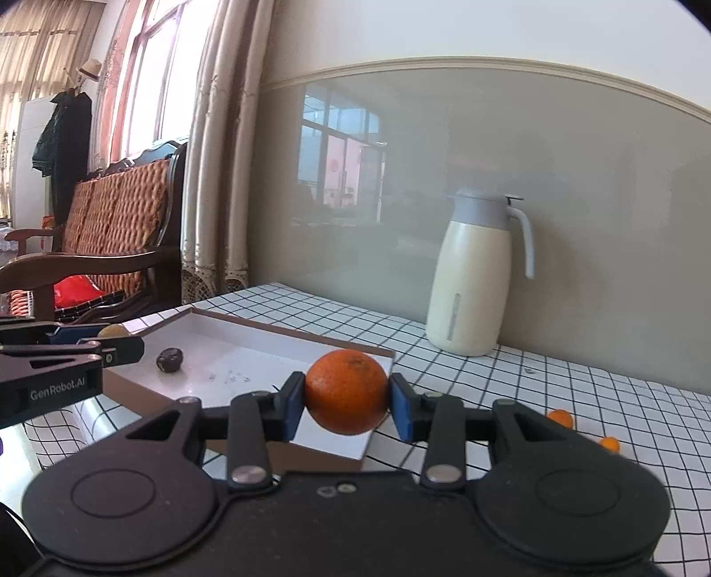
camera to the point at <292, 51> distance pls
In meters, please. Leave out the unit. 0.730
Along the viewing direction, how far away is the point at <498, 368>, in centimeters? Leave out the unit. 50.0
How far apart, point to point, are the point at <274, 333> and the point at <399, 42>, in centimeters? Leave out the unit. 68.9
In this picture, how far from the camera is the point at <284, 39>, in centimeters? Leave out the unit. 73.3
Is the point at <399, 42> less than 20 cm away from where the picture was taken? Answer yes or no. No.
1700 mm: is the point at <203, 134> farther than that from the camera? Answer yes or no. No.
